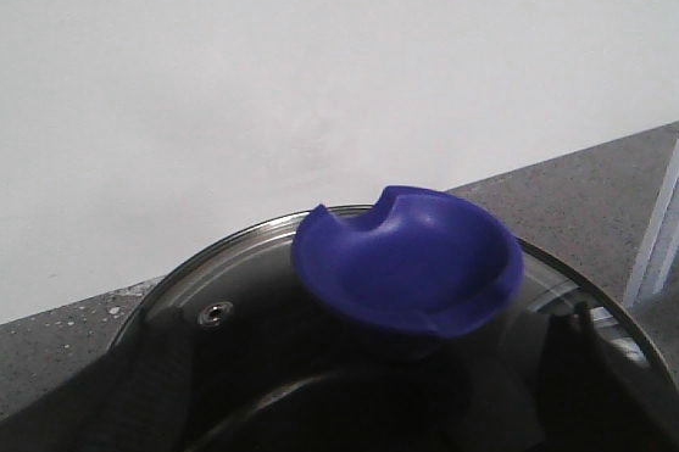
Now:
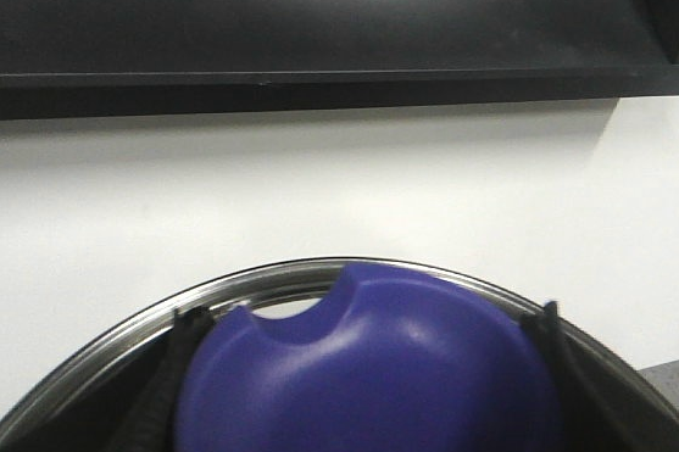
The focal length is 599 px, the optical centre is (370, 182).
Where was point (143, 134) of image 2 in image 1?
out of view
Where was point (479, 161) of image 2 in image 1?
out of view
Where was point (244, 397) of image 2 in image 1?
moved
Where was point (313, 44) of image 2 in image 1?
out of view
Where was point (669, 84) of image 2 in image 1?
out of view
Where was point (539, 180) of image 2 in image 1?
out of view
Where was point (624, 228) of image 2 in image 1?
[476, 8]
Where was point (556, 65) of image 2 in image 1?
out of view
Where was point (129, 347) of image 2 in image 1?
on the gripper
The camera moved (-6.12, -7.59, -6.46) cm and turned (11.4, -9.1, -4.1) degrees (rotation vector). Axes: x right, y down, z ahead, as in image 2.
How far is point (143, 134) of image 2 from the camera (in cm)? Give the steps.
Same point in image 1: out of view, so can't triangulate
Depth ~ 35.9 cm
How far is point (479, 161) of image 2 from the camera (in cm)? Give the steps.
Same point in image 1: out of view, so can't triangulate
Depth ~ 46.1 cm
